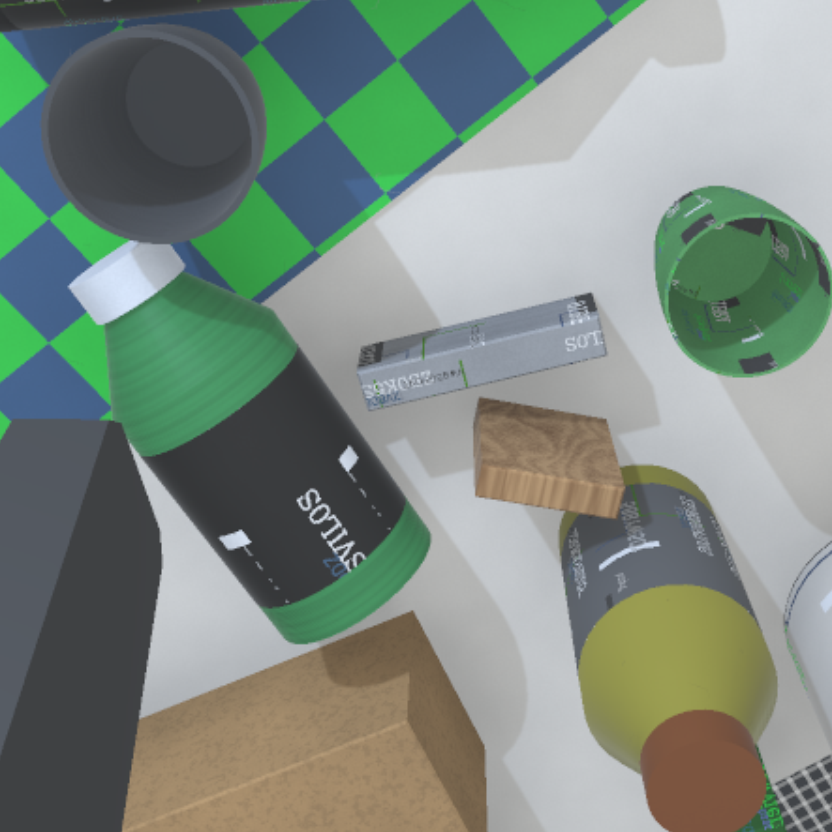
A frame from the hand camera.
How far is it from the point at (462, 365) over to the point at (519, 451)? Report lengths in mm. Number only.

31

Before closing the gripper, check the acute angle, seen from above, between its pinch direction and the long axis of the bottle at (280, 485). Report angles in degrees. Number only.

58

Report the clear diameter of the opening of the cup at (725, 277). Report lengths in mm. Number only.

45

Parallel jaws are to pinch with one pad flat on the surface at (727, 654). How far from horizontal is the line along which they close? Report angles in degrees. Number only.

27

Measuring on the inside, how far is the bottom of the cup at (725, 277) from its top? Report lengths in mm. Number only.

54

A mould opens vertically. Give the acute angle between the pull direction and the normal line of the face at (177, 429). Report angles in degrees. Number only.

11

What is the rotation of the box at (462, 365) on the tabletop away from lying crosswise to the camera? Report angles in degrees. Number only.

15

